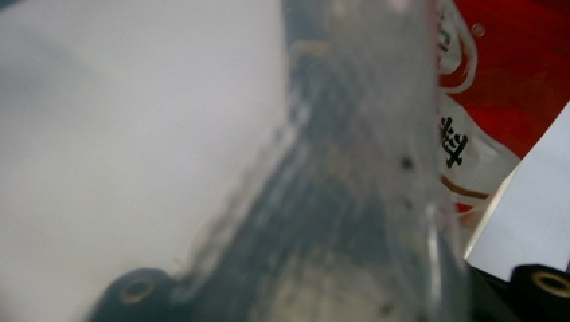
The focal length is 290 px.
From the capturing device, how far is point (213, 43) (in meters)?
0.39

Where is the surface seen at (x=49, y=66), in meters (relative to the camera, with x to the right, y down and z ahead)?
(-0.319, -0.130, 0.393)

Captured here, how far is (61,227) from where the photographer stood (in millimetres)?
279

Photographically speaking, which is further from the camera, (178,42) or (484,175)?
(178,42)

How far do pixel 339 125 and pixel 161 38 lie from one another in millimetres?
284

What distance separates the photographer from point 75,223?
0.28 metres

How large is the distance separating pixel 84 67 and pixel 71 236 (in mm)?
238

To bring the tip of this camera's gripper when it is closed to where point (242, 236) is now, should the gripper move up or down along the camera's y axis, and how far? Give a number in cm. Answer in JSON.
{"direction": "down", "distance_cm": 5.9}

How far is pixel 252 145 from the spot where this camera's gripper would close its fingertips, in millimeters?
203

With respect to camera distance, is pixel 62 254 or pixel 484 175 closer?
pixel 484 175

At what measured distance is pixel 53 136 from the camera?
33.4cm

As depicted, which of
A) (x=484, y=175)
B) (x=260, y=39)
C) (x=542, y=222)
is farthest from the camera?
(x=260, y=39)

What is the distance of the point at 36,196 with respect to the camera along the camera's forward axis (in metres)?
0.30

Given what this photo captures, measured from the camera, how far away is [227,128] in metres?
0.32

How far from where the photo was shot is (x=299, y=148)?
30.6 cm

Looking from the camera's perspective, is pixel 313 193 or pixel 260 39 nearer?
pixel 313 193

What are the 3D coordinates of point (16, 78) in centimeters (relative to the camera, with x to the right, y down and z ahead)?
(-35.5, -11.2, 38.6)

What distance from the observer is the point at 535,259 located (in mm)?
241

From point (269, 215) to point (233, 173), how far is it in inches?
2.28

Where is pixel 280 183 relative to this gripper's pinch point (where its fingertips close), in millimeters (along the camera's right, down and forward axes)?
(-13, 12, 175)

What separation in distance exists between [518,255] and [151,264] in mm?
314

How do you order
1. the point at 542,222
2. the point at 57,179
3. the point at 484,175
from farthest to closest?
the point at 57,179 → the point at 542,222 → the point at 484,175

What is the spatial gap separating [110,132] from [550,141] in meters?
0.47

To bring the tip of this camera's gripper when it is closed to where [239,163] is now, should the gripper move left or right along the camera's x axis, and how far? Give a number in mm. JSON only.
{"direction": "left", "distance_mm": 54}

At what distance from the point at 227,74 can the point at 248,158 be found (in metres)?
0.13

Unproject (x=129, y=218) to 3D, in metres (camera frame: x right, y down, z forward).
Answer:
(-0.148, 0.054, 0.279)

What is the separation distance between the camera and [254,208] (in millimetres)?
275
